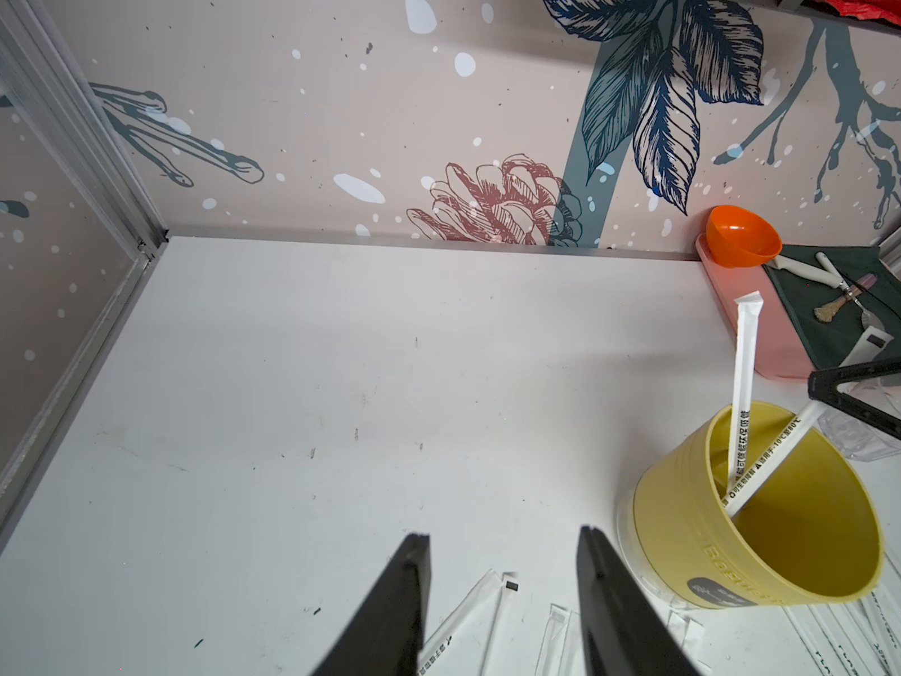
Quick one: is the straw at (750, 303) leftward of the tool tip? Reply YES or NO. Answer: NO
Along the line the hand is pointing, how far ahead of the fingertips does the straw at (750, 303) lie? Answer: ~15.3 centimetres
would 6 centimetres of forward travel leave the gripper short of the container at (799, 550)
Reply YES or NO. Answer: YES
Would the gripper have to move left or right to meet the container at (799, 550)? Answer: Right
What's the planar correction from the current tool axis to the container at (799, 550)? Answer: 21.6 centimetres right, 17.3 centimetres down
